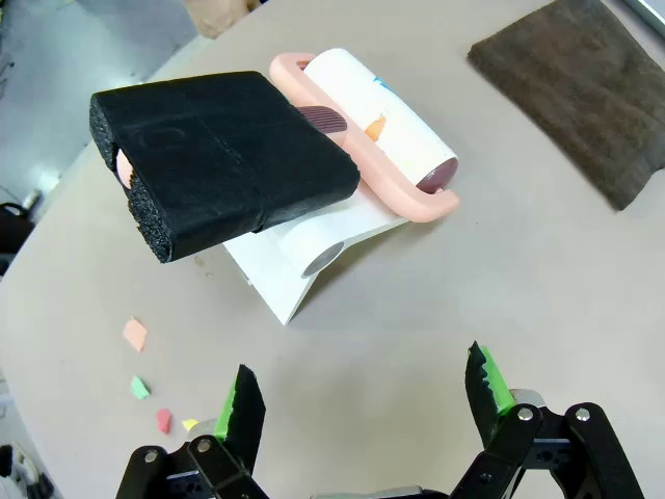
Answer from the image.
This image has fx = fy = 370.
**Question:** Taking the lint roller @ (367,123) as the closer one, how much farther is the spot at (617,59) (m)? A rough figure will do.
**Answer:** about 0.04 meters

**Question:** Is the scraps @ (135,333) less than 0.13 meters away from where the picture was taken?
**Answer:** no

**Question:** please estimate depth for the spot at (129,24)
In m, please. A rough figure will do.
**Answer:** about 1.05 meters

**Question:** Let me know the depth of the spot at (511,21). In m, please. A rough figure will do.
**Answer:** about 0.25 meters

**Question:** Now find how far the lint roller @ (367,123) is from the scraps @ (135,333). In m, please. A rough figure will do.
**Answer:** about 0.23 meters

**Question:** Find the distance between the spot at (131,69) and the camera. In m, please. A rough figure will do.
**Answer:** about 1.01 meters

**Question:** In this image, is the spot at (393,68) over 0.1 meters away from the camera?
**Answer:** yes

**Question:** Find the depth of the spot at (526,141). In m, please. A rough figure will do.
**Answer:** about 0.23 meters

